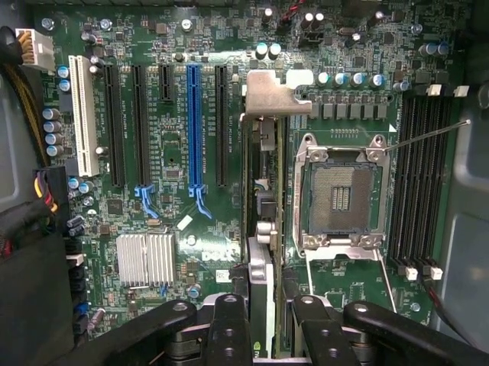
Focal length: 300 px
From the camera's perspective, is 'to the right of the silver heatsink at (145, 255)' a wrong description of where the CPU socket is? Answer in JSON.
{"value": "no"}
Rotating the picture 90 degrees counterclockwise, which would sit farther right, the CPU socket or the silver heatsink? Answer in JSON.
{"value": "the silver heatsink"}
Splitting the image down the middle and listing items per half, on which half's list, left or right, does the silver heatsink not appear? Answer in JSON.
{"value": "right"}
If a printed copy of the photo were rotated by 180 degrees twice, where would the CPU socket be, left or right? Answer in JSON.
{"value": "right"}
